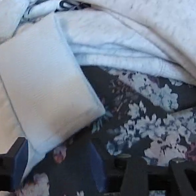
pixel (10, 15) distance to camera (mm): 219
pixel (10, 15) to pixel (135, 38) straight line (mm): 120
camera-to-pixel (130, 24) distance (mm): 188
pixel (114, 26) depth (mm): 191
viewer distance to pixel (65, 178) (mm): 185
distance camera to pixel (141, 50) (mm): 190
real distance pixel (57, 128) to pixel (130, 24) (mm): 96
